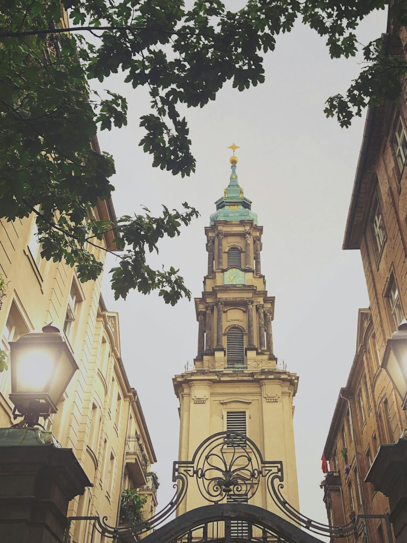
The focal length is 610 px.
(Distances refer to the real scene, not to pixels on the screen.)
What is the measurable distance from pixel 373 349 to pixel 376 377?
1585 millimetres

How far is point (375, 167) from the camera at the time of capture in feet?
71.4

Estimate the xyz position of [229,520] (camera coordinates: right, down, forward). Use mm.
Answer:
(295, 2750, 6850)

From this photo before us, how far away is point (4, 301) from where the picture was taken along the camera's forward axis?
14.8 meters

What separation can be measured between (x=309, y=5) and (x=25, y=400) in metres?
5.95

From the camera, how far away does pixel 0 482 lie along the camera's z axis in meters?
6.24

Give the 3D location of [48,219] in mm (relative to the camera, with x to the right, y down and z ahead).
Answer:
(-2083, -699, 8209)

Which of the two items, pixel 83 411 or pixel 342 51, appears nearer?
pixel 342 51

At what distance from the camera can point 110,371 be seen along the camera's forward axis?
96.6 feet

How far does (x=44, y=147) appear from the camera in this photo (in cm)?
697

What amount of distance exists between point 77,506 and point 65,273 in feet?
28.4

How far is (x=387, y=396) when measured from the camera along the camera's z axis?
24.4 metres

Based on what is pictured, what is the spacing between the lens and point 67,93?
661 cm

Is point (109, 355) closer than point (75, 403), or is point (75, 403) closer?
point (75, 403)

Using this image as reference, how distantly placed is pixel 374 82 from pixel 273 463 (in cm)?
524

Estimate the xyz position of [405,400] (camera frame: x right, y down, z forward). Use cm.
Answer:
(218, 139, 655)

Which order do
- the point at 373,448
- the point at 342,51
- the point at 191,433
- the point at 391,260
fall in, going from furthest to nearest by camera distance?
the point at 191,433
the point at 373,448
the point at 391,260
the point at 342,51

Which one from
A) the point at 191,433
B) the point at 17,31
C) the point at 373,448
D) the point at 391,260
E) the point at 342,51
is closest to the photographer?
the point at 17,31

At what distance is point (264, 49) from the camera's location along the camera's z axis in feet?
24.6

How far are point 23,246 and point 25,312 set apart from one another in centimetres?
169

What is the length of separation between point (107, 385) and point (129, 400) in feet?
17.8

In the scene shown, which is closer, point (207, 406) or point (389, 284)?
point (389, 284)

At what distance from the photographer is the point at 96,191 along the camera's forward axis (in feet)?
24.6
